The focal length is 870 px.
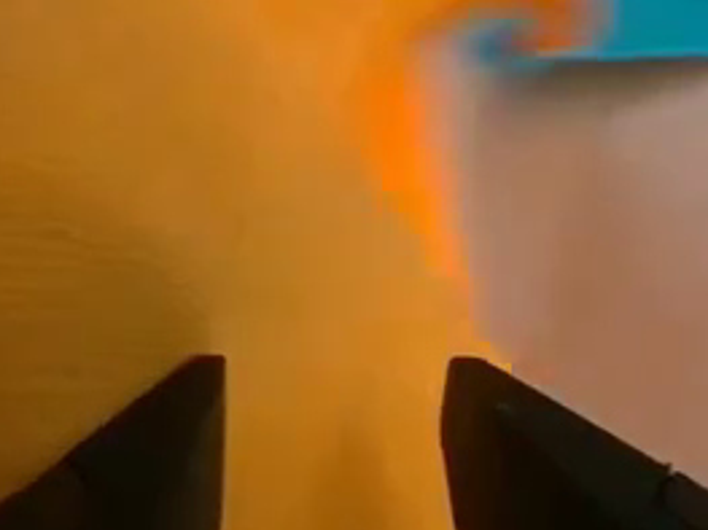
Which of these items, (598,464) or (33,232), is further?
(33,232)

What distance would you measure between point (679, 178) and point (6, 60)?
223mm

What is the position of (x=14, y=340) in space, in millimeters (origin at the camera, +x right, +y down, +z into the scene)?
(-39, 9, 96)

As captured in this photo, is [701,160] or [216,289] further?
[701,160]

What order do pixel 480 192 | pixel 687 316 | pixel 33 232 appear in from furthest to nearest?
pixel 480 192 > pixel 687 316 > pixel 33 232

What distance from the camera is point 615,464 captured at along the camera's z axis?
0.08 meters

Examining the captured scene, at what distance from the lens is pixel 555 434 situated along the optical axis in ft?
0.27

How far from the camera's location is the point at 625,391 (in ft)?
0.86

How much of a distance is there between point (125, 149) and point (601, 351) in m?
0.19

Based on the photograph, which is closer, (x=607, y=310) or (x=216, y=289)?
(x=216, y=289)

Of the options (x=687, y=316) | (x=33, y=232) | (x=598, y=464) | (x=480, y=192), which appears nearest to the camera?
(x=598, y=464)

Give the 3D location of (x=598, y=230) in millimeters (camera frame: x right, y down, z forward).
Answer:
(74, -11, 278)

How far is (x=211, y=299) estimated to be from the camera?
0.383 feet

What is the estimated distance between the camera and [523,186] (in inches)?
11.51

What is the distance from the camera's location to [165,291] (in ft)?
0.36

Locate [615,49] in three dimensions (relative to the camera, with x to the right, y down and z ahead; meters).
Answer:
(0.082, -0.069, 0.287)

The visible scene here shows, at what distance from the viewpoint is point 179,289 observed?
11.3cm

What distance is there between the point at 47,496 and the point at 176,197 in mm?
54

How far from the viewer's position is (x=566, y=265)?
279 mm

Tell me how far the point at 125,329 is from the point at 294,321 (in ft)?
0.10

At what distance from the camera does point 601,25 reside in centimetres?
28.7

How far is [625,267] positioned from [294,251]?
0.550 feet
